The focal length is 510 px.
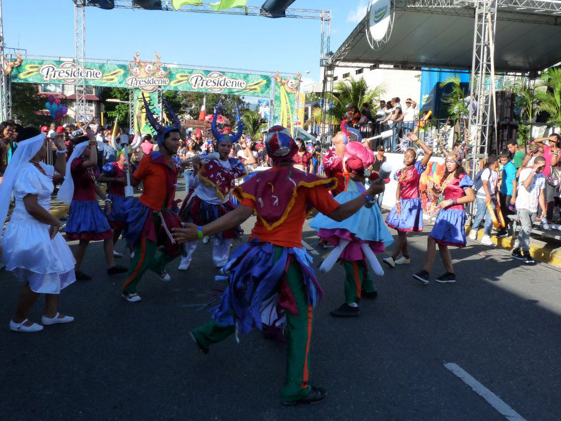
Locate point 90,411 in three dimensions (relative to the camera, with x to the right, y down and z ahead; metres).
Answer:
(-1.23, 1.30, 3.26)

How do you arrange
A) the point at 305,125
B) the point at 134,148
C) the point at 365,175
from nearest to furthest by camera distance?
the point at 365,175
the point at 134,148
the point at 305,125

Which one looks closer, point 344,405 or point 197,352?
point 344,405

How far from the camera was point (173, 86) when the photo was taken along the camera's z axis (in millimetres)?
24717

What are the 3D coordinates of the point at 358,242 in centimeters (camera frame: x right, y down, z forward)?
(81, 33, 533)

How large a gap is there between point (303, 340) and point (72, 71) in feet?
78.3

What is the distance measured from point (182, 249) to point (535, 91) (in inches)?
760

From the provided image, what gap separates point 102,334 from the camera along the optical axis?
15.0ft

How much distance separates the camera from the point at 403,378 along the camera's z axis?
12.8 feet

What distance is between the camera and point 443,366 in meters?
4.14

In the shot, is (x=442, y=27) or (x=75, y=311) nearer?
(x=75, y=311)

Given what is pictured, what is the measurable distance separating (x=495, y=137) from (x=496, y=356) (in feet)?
34.7

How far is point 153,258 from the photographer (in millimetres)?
5539

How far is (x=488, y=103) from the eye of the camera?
11753mm

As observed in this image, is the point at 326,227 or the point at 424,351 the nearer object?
the point at 424,351

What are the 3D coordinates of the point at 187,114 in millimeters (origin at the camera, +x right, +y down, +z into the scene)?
(-11938, -12318, 65687)

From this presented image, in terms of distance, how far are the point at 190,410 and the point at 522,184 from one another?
729cm

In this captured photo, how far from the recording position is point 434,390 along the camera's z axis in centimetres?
372

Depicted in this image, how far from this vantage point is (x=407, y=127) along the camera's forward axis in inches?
674

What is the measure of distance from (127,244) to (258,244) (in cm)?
260

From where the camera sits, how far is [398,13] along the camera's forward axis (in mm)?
15924

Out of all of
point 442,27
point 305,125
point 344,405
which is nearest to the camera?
point 344,405

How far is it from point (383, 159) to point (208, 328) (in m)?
8.59
